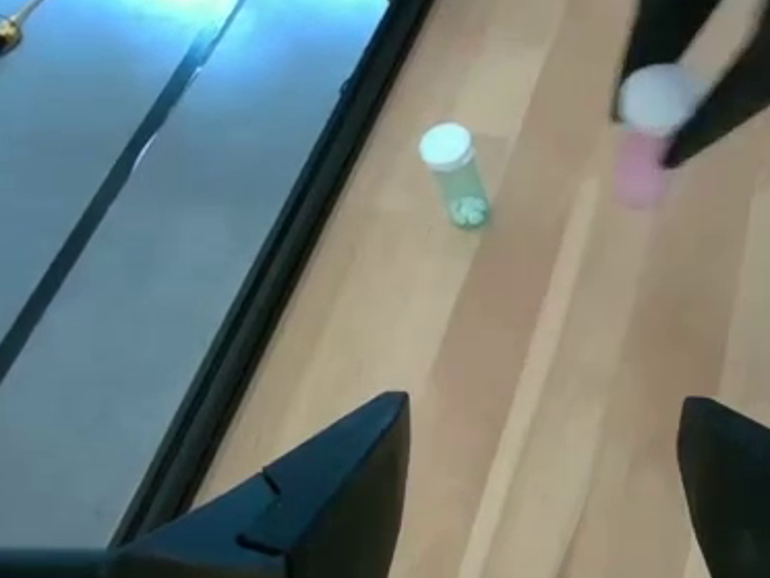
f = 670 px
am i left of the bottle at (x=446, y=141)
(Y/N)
N.

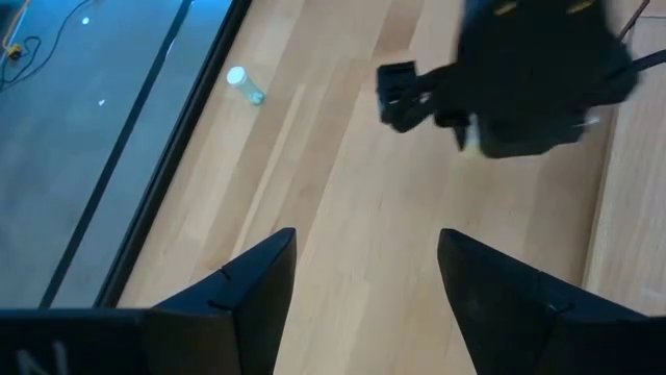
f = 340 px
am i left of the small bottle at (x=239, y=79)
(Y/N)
N.

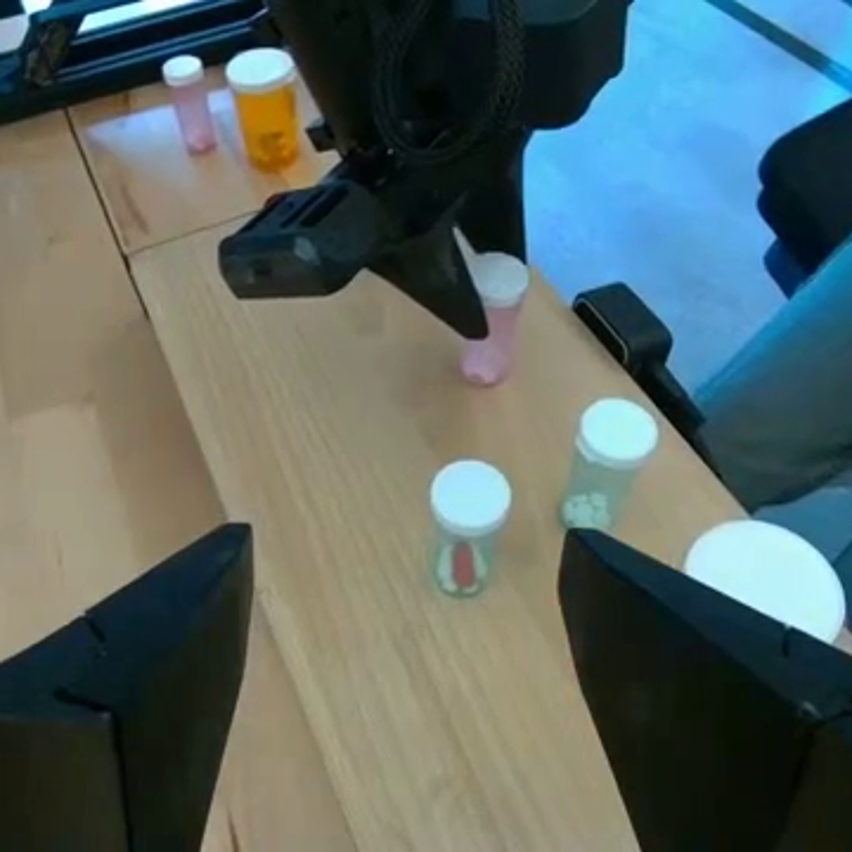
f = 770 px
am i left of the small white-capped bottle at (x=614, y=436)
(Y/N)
Y.

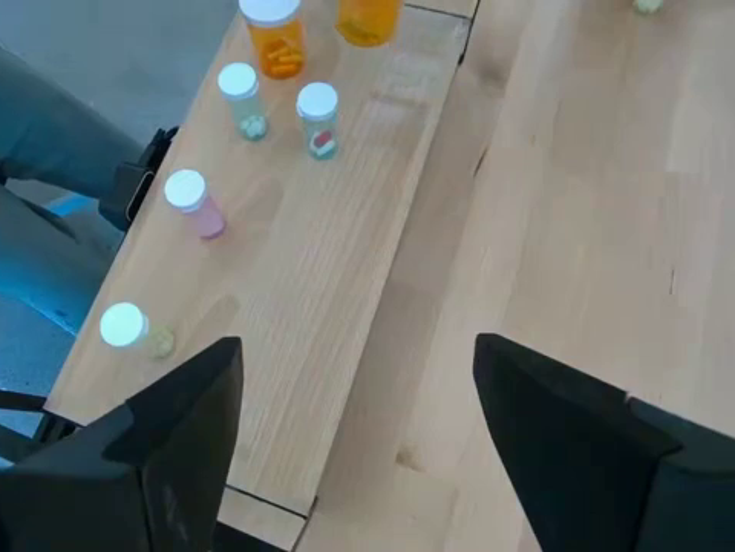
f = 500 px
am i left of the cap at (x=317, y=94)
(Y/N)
N.

